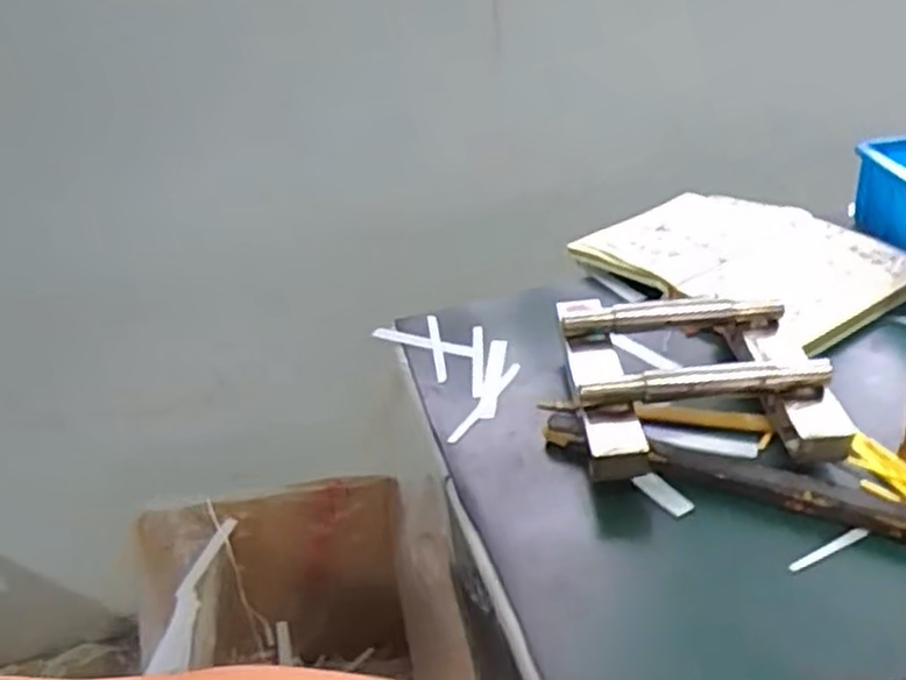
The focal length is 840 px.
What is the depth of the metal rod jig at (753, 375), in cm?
63.6
